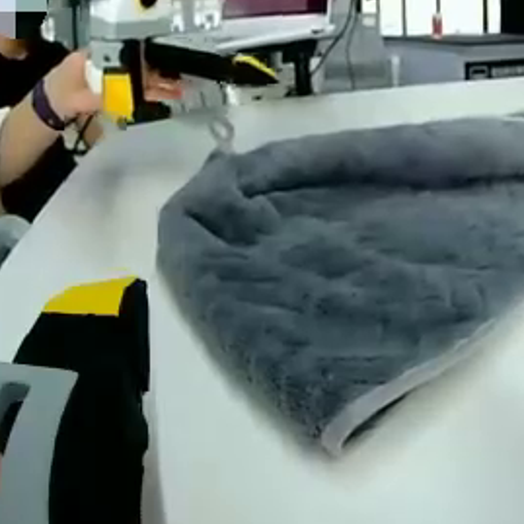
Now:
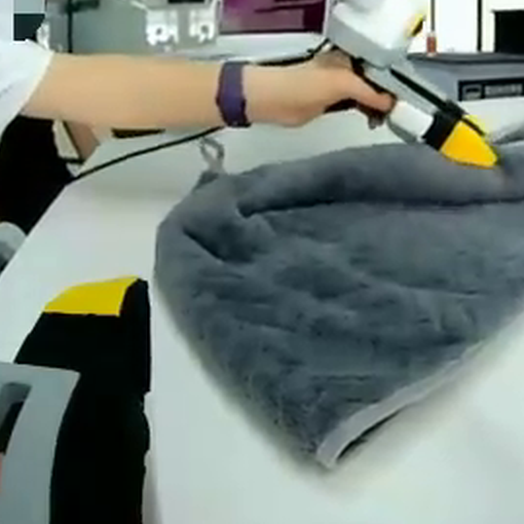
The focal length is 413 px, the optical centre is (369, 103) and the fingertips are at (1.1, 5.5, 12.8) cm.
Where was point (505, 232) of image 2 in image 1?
[515, 209]
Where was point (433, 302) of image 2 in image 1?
[443, 278]
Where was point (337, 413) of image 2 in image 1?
[343, 396]
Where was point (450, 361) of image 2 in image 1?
[461, 339]
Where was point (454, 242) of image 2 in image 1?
[464, 217]
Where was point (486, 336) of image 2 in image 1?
[496, 313]
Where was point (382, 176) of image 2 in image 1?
[387, 157]
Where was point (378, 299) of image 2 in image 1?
[387, 275]
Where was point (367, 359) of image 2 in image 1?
[375, 339]
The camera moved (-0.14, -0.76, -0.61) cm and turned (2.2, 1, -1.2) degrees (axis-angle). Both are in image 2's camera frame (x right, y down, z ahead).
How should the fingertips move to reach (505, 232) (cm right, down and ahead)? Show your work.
In image 1: (515, 209)
Lens distortion: too large to triangulate
Estimated depth: about 28.6 cm
Right of the camera: about 10.1 cm
Down from the camera: about 9.7 cm
Offset = (right, down, depth) - fingertips = (10.1, 9.7, 28.6) - (1.1, 5.5, 12.8) = (9.0, 4.2, 15.8) cm
Between the fingers? no
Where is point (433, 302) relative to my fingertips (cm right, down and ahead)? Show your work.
In image 1: (443, 278)
Lens distortion: too large to triangulate
Estimated depth: about 20.1 cm
Right of the camera: about 3.4 cm
Down from the camera: about 10.7 cm
Offset = (right, down, depth) - fingertips = (3.4, 10.7, 20.1) - (1.1, 5.5, 12.8) = (2.3, 5.2, 7.3) cm
Between the fingers? no
